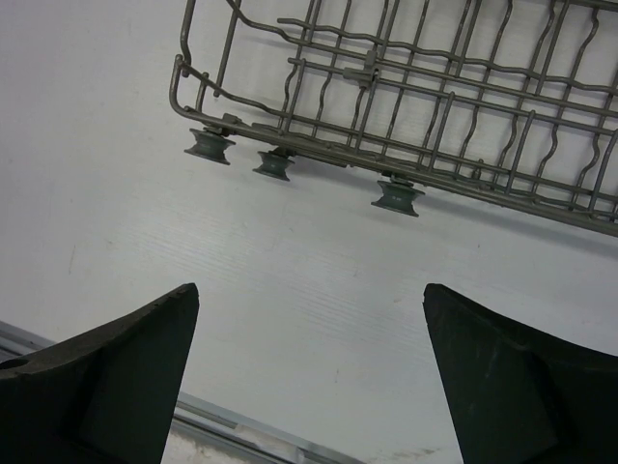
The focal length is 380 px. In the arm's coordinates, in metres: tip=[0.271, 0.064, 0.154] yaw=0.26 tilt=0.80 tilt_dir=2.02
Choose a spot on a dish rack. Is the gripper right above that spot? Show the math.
Dish rack: pixel (333, 156)
Spot straight below the gripper: (349, 250)
Error right in the image ≈ 0.000 m
Error up in the image ≈ 0.064 m
Image right, in the arm's axes = (cos(yaw), sin(yaw)) = (cos(0.26), sin(0.26)) = (0.966, 0.257)
Image up, in the arm's axes = (-sin(yaw), cos(yaw)) = (-0.257, 0.966)
Move = error right × image right + error up × image up = 0.000 × (0.966, 0.257) + 0.064 × (-0.257, 0.966) = (-0.016, 0.062) m
Goal = tip + move = (0.271, 0.064) + (-0.016, 0.062) = (0.255, 0.126) m
Length of the move = √((-0.016)² + 0.062²) = 0.064 m
Lined up (within 0.02 m)? 0.064 ≥ 0.02, so no
